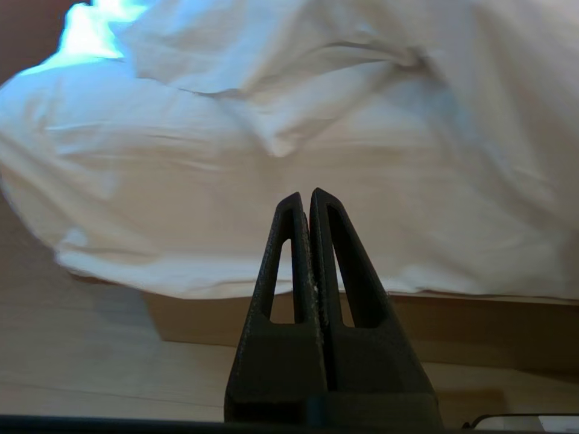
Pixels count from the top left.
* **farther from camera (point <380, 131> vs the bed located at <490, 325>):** the bed located at <490, 325>
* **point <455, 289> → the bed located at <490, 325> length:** 7.5 inches
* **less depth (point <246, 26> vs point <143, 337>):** point <246, 26>
